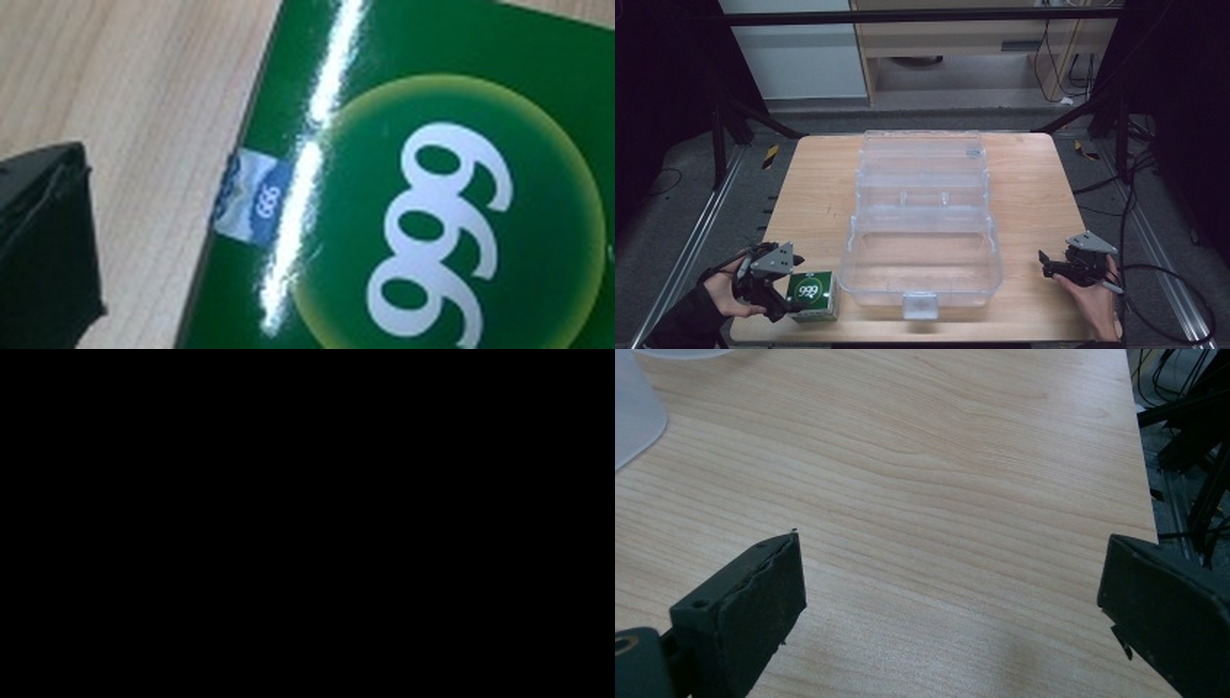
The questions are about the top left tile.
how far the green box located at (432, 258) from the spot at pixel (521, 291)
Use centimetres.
Close to 1.5cm.
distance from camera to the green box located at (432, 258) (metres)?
About 0.117m.
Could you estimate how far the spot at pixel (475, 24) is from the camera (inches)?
4.9in or so.
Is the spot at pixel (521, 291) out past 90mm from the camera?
Yes
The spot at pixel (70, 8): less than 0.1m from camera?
No
